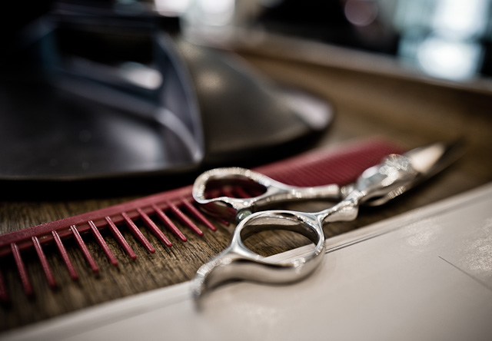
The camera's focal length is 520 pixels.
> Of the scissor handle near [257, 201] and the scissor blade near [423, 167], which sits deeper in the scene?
The scissor blade
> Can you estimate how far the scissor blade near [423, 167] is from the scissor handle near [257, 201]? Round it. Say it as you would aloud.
Ten centimetres
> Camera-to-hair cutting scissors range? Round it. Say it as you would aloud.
Twenty-one centimetres
